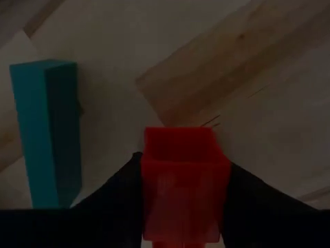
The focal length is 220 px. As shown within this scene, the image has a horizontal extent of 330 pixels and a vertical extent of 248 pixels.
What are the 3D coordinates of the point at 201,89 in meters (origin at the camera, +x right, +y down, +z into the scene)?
(0.016, -0.015, 0.097)

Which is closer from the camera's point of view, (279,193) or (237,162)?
(279,193)

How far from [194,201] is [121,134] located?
4.9cm

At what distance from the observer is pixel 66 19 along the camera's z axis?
0.303 feet

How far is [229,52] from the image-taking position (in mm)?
90

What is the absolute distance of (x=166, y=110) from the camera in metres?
0.102

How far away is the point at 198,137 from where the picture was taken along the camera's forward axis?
3.90 inches

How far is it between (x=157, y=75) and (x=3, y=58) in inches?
2.88

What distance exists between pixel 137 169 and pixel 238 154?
5.0cm

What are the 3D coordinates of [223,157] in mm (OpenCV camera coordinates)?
(22, 12, 82)

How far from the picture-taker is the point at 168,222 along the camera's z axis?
0.083m

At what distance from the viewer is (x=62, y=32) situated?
94 millimetres

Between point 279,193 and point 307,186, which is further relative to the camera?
point 307,186

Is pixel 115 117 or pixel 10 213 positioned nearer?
pixel 10 213

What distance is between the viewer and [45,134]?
87 millimetres

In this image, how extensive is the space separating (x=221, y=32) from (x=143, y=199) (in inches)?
2.76

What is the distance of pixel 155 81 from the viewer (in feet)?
0.321
